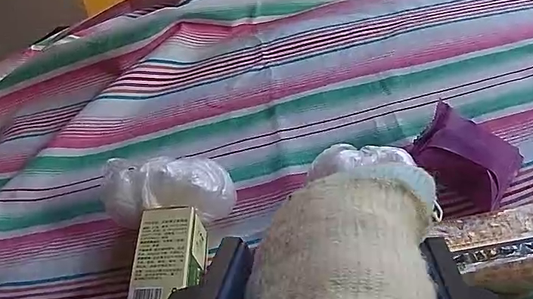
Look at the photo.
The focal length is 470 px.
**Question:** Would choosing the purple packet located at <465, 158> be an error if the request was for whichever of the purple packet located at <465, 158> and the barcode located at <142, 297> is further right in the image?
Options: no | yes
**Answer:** no

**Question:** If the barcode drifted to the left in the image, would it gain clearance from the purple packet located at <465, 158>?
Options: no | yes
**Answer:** yes

